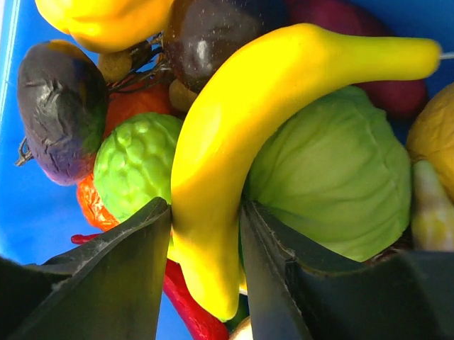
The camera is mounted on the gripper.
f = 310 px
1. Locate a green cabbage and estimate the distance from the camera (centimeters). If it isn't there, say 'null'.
(330, 170), 12.1 cm
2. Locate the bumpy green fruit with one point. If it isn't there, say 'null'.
(136, 163)
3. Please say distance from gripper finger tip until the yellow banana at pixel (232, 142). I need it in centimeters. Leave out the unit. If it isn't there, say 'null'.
4.8
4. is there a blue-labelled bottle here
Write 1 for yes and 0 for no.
0
